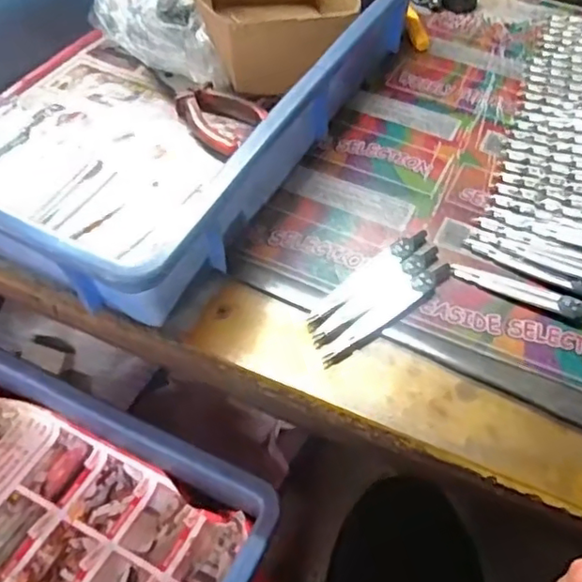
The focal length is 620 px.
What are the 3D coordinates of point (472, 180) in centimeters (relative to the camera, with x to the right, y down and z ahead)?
(14.7, -8.9, 47.8)

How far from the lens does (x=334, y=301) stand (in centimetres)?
40.7

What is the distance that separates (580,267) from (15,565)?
0.460m

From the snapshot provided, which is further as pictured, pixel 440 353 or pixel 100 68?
pixel 100 68

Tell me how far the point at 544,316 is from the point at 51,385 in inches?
14.39

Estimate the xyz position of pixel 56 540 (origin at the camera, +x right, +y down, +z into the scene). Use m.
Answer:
(-0.171, 0.184, 0.499)

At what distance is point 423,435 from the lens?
35.5 cm

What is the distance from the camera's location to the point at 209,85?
530 mm

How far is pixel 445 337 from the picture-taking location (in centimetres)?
39.4

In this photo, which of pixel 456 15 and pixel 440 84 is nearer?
pixel 440 84

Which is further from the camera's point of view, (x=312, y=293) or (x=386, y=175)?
(x=386, y=175)

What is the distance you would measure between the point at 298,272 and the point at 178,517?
0.221m

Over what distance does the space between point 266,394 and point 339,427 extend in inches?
1.98

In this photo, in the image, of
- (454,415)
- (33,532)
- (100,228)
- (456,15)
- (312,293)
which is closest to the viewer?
(454,415)

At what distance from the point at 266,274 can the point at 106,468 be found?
224 mm

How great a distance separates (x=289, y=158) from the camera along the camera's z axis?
1.516 feet

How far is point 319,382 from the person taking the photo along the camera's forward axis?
1.234 ft

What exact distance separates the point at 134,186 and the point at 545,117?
0.346m

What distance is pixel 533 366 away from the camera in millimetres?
374

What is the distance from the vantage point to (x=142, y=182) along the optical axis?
480 mm

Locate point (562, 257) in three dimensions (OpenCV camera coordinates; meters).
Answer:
(0.193, -0.024, 0.415)

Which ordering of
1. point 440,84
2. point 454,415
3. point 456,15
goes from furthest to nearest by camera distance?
point 456,15, point 440,84, point 454,415

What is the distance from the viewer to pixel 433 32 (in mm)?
608
